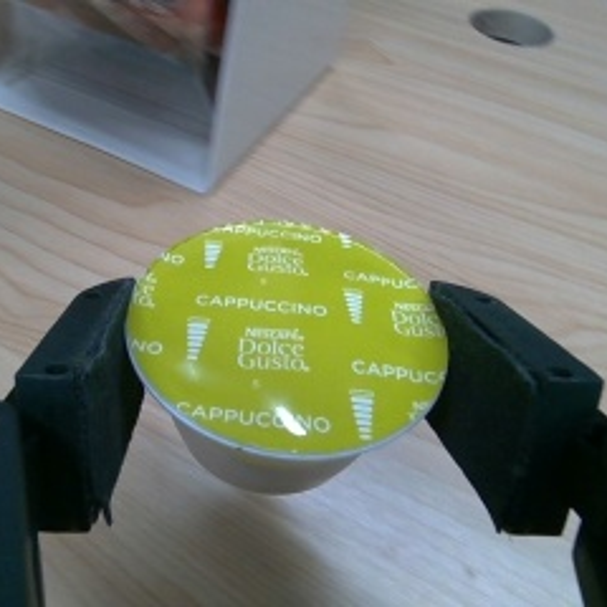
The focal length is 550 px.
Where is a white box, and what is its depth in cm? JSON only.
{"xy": [74, 79], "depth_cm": 25.9}
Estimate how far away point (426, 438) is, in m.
0.155
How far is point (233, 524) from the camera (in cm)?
13.8
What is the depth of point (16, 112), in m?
0.241
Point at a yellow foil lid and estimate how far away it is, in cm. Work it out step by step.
Pixel: (287, 335)
Endpoints: (127, 340), (443, 340)
Apparent size = 443 − 127 = 316 px
Real size ≈ 4.6 cm
Depth = focal length × real size / apparent size = 550 × 4.6 / 316 = 8.0 cm
